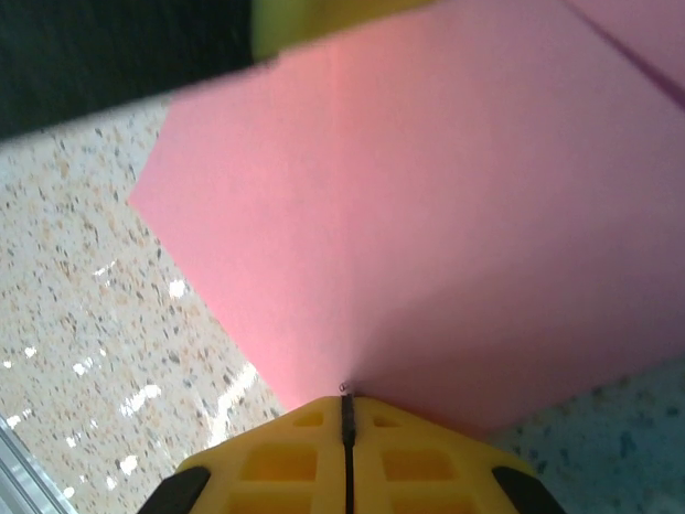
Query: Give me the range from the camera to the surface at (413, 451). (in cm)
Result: About 6.9 cm.
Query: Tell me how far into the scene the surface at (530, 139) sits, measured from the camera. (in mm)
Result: It's about 62 mm away.
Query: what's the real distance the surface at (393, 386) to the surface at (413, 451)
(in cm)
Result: Around 1.8 cm, point to point.
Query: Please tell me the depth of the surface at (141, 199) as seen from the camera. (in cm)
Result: 11.2 cm, roughly.
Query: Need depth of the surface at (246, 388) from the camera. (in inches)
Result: About 4.3 in from the camera.
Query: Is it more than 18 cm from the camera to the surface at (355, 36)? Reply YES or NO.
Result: NO
